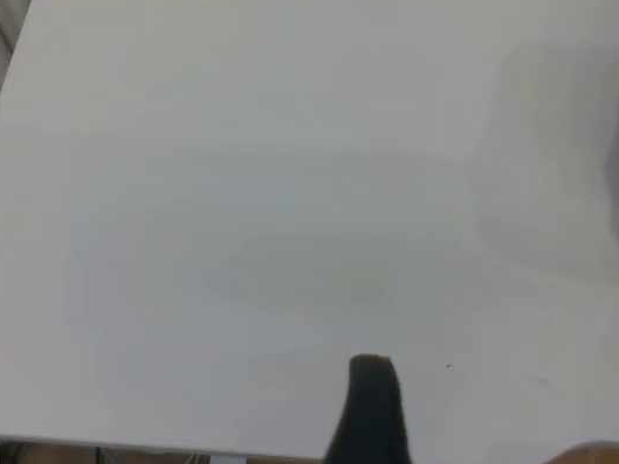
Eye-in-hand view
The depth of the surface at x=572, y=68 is 58.0 centimeters.
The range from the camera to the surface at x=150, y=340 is 48.4 centimeters.
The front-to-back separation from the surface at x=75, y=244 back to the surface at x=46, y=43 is 8.3 centimeters.
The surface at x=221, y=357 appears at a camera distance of 47.8 centimeters.
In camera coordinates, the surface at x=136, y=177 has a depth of 54.2 centimeters.
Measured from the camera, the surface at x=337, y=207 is 52.8 centimeters away.
